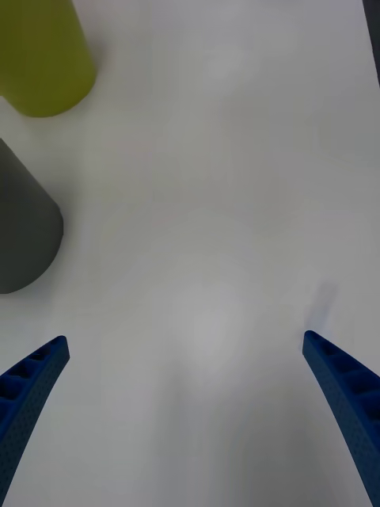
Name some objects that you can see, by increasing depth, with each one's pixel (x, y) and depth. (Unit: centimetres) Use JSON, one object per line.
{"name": "dark gray cup", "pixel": [32, 223], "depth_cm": 34.4}
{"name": "olive green cup", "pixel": [47, 66], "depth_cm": 42.3}

